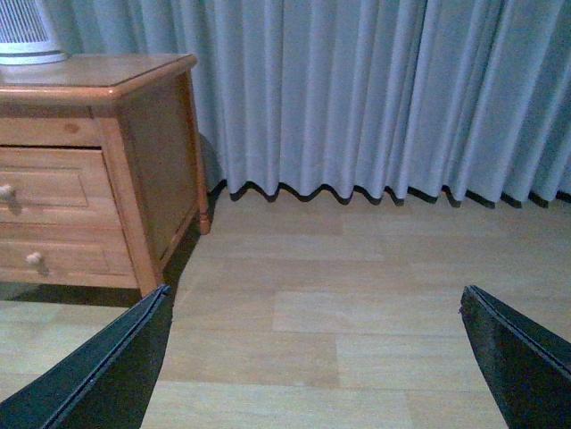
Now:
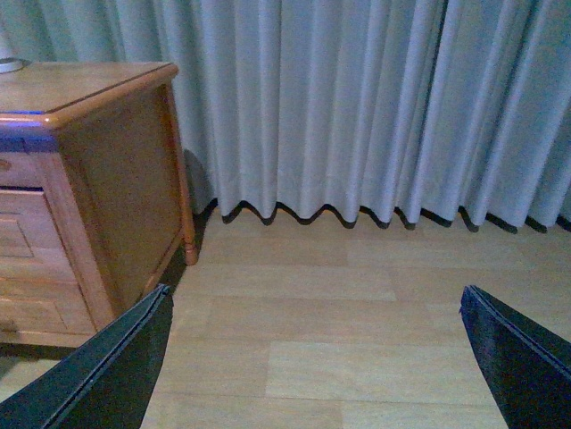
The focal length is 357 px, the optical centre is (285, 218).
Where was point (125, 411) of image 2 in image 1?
on the gripper
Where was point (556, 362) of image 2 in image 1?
on the gripper
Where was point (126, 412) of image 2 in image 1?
on the gripper
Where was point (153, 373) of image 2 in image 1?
on the gripper
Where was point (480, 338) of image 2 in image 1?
on the gripper
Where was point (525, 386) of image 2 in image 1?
on the gripper
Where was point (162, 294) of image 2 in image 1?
on the gripper
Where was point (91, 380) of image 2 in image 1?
on the gripper
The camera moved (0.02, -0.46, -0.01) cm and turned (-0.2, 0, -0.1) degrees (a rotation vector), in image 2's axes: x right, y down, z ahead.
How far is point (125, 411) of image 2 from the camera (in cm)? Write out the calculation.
Match in image 1: it moves with the camera, so can't triangulate
Depth ≈ 7.7 cm
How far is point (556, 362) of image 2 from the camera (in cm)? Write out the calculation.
Match in image 1: it moves with the camera, so can't triangulate
Depth ≈ 7.0 cm
